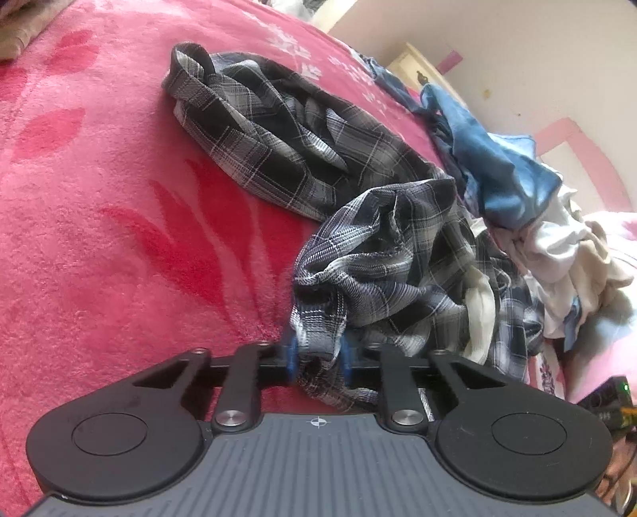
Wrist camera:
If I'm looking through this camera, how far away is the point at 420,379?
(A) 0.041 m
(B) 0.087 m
(B)
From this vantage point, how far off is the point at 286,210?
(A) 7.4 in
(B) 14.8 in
(A)
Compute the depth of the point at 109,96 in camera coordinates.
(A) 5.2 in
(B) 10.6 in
(A)
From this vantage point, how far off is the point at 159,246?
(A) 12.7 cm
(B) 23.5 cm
(A)
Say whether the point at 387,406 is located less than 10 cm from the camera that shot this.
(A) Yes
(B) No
(A)
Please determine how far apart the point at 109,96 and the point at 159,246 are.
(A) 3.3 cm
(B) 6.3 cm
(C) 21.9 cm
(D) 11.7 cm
(D)
